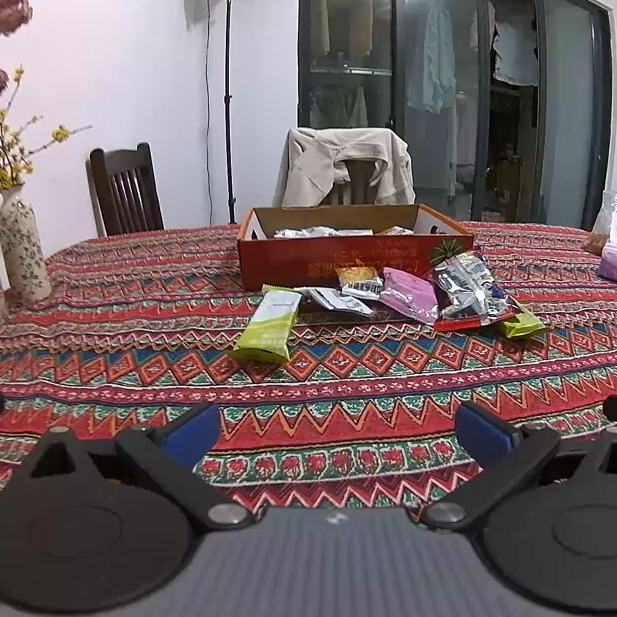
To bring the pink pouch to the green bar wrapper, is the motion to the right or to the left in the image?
left
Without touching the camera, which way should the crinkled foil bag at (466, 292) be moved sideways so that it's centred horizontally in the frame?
left
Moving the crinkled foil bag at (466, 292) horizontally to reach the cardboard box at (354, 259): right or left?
left
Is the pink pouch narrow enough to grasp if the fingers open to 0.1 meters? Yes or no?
yes
